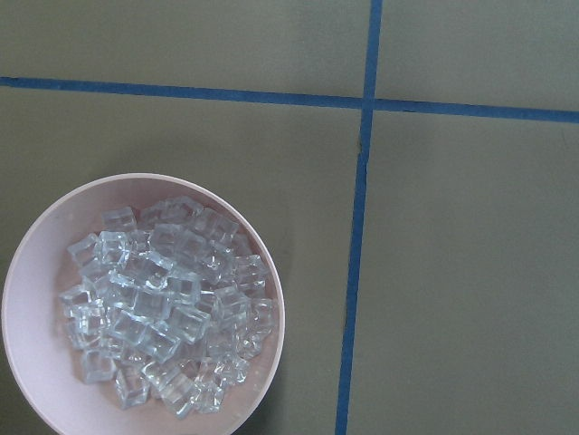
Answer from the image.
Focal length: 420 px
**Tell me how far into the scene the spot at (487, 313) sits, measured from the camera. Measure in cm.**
36.9 cm.

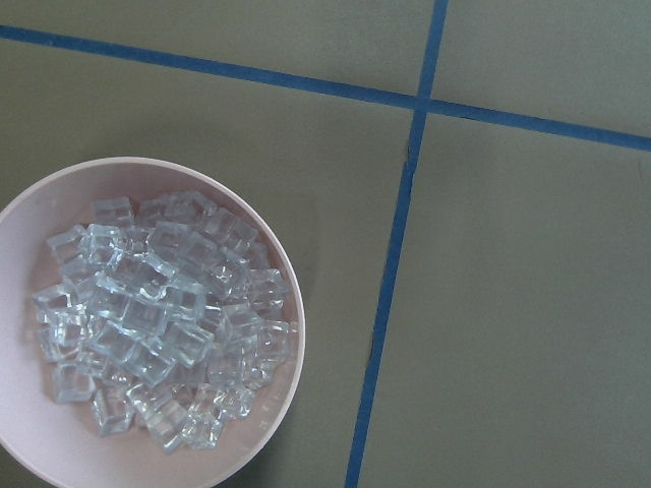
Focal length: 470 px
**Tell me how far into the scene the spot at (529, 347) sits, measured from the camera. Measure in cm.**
36.2 cm.

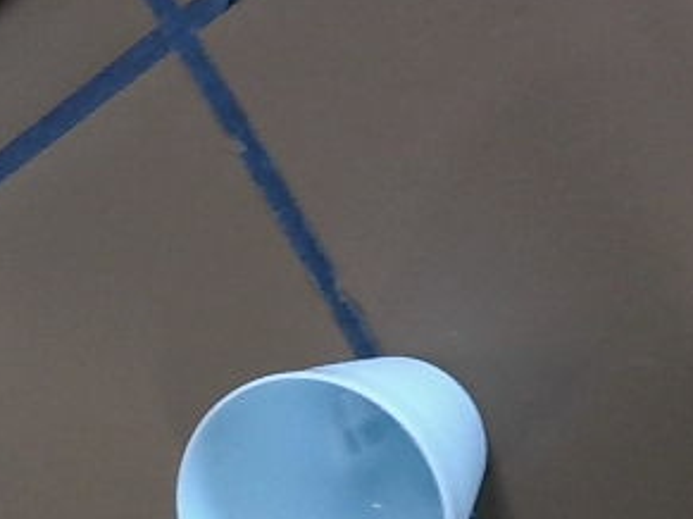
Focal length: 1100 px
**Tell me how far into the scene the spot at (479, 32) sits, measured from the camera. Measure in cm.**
34.1 cm.

